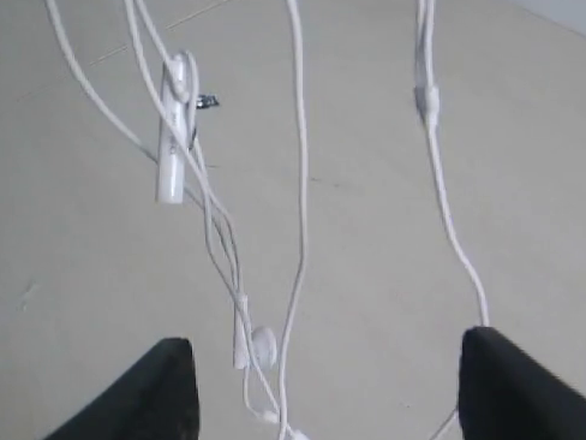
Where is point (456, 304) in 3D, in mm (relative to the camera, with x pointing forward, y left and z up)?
(466, -130, -67)

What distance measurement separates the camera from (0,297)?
54.8cm

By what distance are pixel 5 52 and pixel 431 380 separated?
710mm

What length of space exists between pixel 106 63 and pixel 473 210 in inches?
19.74

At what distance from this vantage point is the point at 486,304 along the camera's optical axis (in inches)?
18.19

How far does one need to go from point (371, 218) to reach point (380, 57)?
241 millimetres

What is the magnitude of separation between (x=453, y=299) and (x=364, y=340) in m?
0.079

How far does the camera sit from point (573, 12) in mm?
645

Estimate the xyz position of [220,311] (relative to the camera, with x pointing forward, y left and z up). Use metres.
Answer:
(0.498, 0.060, -0.077)

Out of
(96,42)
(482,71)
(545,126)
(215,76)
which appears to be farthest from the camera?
(96,42)

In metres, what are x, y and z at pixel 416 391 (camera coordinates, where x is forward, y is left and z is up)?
(0.427, -0.089, -0.123)

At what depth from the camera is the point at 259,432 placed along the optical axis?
428mm

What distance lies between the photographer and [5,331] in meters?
0.523

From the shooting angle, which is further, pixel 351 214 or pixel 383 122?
pixel 383 122

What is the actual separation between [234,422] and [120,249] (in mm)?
209

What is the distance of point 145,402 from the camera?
9.2 cm

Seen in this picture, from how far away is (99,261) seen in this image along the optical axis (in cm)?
55.6

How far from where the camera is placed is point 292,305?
0.483 meters

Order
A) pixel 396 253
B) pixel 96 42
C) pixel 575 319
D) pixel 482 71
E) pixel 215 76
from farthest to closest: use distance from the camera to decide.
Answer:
1. pixel 96 42
2. pixel 215 76
3. pixel 482 71
4. pixel 396 253
5. pixel 575 319

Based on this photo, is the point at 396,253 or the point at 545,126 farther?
the point at 545,126

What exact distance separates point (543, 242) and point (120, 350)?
360 mm

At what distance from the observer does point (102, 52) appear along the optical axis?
78.0cm

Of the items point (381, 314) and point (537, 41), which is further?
point (537, 41)
